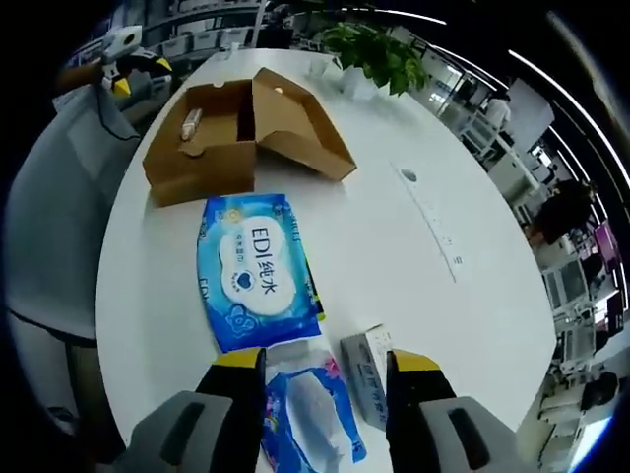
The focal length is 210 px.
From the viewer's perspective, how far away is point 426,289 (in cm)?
29.1

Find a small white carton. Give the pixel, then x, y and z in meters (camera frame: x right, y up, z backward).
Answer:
(365, 374), at (0.041, -0.119, -0.177)

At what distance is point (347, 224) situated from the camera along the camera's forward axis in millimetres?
307

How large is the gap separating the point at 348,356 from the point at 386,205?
25.4 centimetres

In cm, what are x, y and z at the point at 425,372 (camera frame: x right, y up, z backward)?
(4.6, -5.4, -7.5)

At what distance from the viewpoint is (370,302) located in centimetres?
25.9

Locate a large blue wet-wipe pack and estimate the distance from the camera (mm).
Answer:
(256, 271), 201 mm

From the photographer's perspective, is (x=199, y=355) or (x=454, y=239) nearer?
(x=199, y=355)

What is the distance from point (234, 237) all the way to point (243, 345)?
0.112m

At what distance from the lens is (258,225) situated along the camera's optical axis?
0.225 meters

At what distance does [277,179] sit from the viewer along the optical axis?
12.25 inches

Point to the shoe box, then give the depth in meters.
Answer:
[236,128], 0.350 meters

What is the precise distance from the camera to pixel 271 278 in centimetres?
20.2

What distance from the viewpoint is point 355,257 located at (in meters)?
0.283

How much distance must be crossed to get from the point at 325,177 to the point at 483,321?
15.68 inches

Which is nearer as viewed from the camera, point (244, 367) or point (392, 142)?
point (244, 367)

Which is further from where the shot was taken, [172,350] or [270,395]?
[172,350]

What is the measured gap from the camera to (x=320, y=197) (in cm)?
31.7

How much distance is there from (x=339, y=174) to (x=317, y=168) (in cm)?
4.2

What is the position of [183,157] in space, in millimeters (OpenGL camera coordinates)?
(-167, 115, -188)

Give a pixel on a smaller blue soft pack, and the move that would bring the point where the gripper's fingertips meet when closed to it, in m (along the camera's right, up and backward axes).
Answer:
(310, 409), offset (-0.021, -0.059, 0.006)
